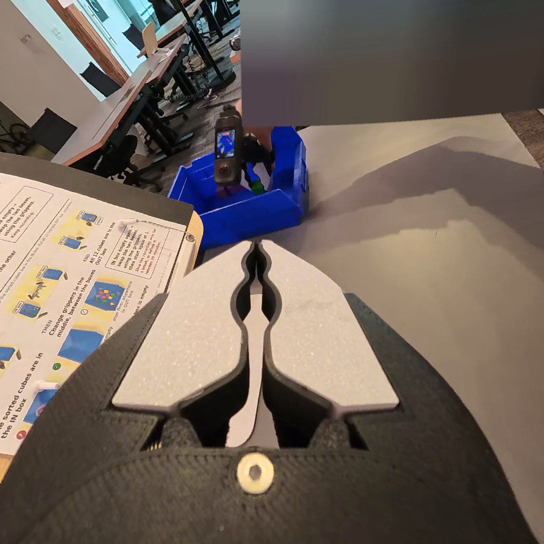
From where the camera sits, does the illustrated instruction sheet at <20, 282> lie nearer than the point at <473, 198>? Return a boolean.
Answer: True
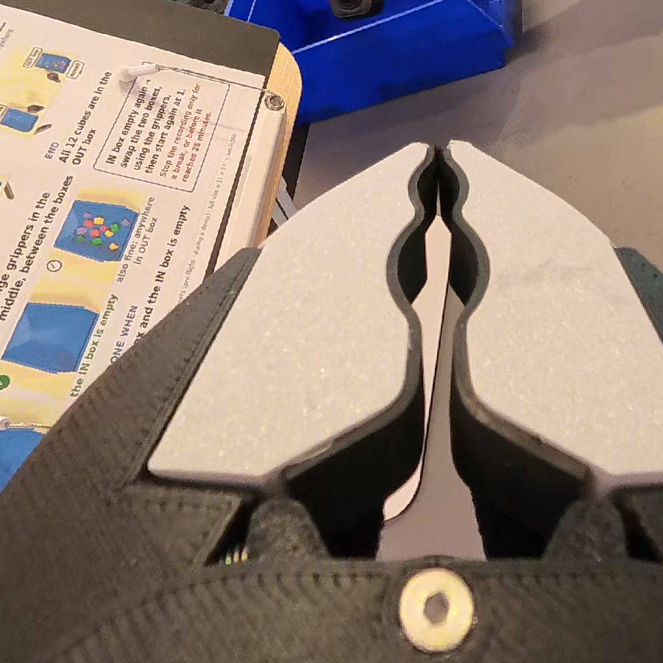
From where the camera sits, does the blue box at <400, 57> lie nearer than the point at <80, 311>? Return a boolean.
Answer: False
